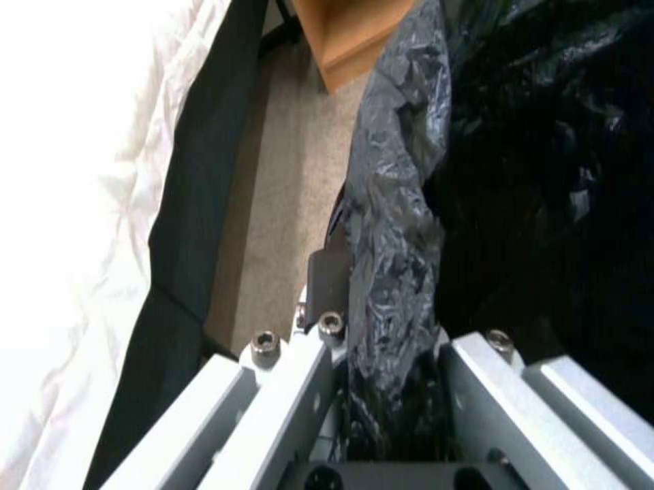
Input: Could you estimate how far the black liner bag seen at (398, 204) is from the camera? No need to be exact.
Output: 86 mm.
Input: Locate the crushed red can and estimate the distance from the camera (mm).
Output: I can't answer that: there isn't a crushed red can in the photo.
